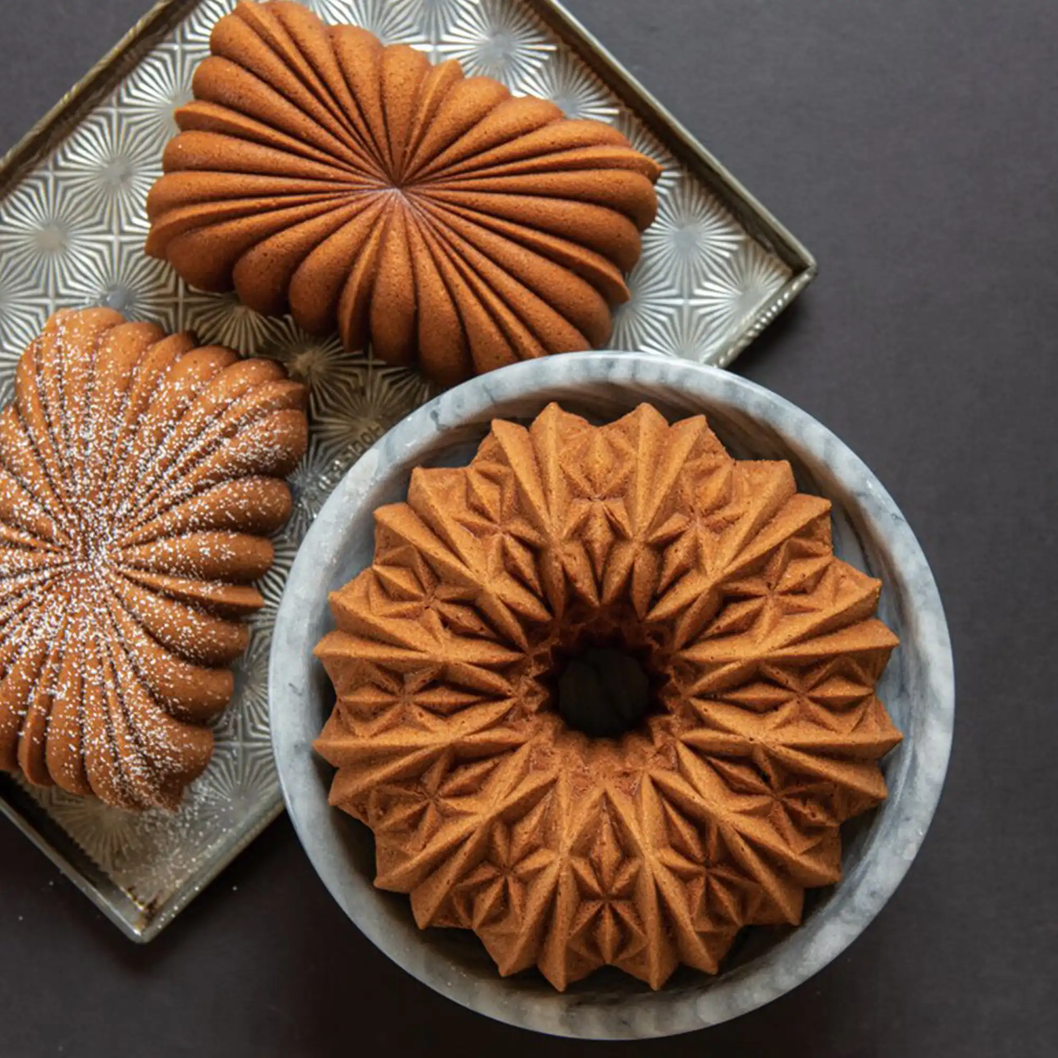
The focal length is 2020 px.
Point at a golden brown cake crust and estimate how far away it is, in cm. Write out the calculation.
Location: (650, 786)
Opposite edges: (452, 926), (760, 464)
Span in the image = √((760 − 452)² + (926 − 464)²) = 555 px
Actual span ≈ 22.3 cm
Distance = focal length × actual span ÷ span in the image = 2020 × 22.3 ÷ 555 = 81.2 cm
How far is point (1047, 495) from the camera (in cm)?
104.3
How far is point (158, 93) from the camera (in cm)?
101.6
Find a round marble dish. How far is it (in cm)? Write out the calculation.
Location: (850, 537)
Opposite edges: (448, 394), (792, 987)
Span in the image = √((792 − 448)² + (987 − 394)²) = 686 px
Actual span ≈ 29.2 cm
Distance = focal length × actual span ÷ span in the image = 2020 × 29.2 ÷ 686 = 86.0 cm
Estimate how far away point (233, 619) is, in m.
0.984
